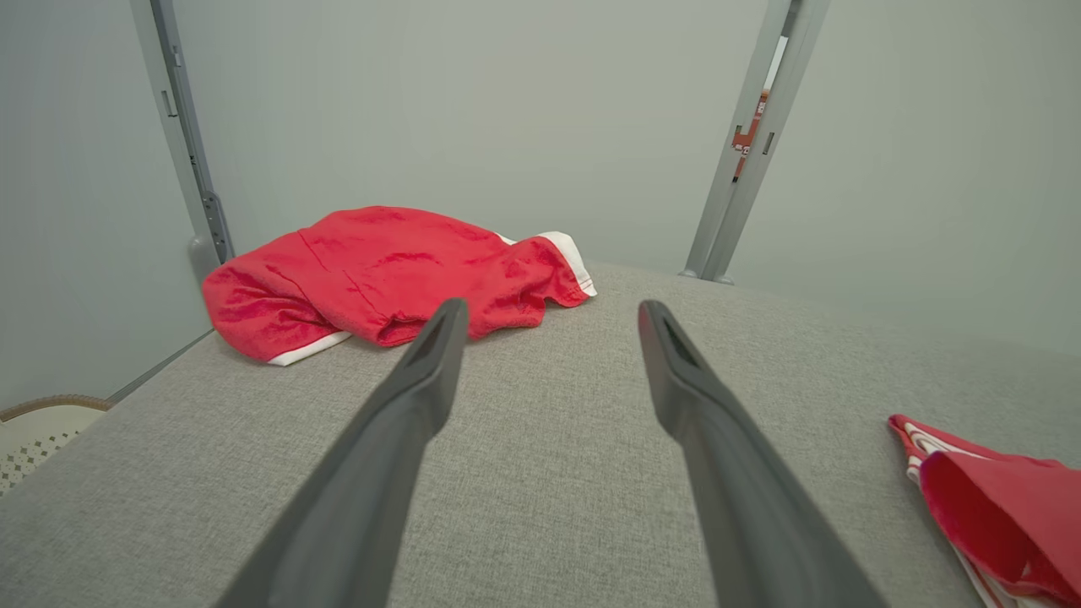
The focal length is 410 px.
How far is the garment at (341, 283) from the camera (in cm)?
32.0
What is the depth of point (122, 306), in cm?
54.3
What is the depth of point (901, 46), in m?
0.566
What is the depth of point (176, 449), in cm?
21.7
